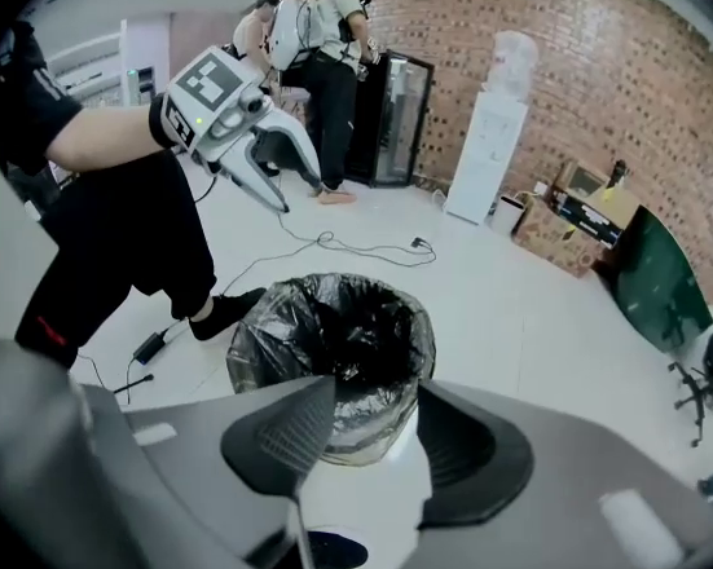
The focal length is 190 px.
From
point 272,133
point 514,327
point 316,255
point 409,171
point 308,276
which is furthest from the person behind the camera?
point 409,171

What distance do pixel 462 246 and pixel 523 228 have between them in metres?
0.53

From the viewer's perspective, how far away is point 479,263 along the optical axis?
0.90 m

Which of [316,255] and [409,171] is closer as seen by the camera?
[316,255]

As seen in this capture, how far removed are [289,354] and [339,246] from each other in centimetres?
71.1

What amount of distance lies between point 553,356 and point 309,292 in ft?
2.96

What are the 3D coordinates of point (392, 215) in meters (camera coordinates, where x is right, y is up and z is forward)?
(0.229, 0.449, 1.203)

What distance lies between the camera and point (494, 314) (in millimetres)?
665

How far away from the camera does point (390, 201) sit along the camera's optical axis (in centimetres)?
137.1

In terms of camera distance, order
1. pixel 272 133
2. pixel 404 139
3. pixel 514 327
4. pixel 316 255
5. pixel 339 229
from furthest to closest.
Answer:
pixel 404 139, pixel 339 229, pixel 316 255, pixel 514 327, pixel 272 133

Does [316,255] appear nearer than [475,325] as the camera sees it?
No

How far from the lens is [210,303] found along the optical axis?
48.6 centimetres

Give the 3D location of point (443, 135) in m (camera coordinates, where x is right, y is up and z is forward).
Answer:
(0.690, 1.251, 1.283)

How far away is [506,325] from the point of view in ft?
2.06

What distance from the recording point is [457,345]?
0.58 meters

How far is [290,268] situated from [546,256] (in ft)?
5.23

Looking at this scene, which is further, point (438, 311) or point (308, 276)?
point (438, 311)

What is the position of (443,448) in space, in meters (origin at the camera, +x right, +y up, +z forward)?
(0.042, -0.083, 0.075)

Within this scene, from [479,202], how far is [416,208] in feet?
1.47

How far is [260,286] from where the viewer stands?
730 millimetres

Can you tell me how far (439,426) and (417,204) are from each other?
1.51m

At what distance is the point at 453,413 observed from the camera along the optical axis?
0.228ft

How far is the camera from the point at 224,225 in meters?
1.05
